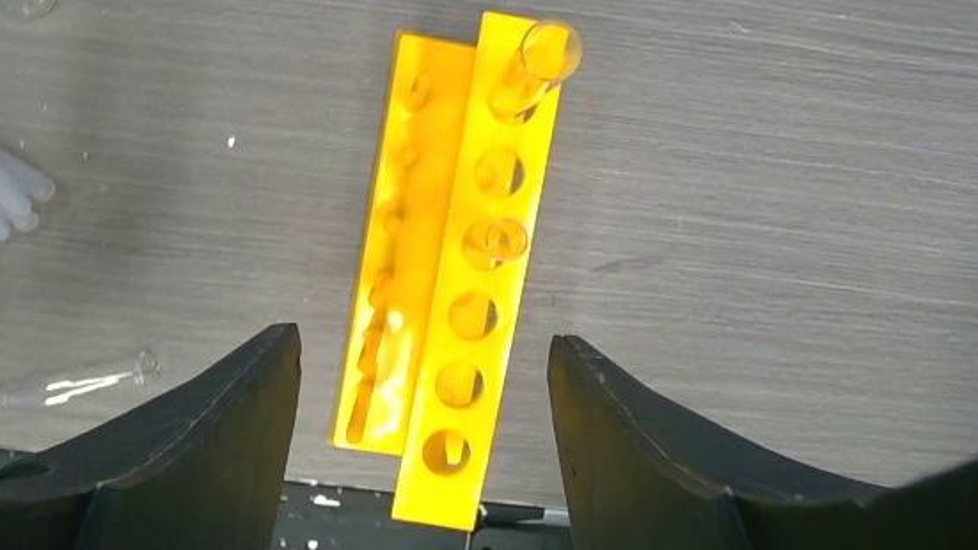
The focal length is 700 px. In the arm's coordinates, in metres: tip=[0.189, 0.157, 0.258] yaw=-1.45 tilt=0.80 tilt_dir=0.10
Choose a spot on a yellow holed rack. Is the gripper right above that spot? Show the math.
Yellow holed rack: at (460, 169)
Where the gripper would land: (420, 266)
Offset right in the image: about 0.017 m
Offset up in the image: about 0.048 m
Image right, in the arm's axes = (cos(yaw), sin(yaw)) = (cos(-1.45), sin(-1.45)) = (0.121, -0.993)
Image up, in the arm's axes = (-sin(yaw), cos(yaw)) = (0.993, 0.121)
Move = offset right * image right + offset up * image up = 0.017 * (0.121, -0.993) + 0.048 * (0.993, 0.121) = (0.050, -0.011) m
New position = tip + move = (0.189, 0.157) + (0.050, -0.011) = (0.239, 0.146) m
Length of the move = sqrt(0.050^2 + (-0.011)^2) = 0.051 m
Lined up (within 0.02 m)? 0.051 >= 0.02, so no
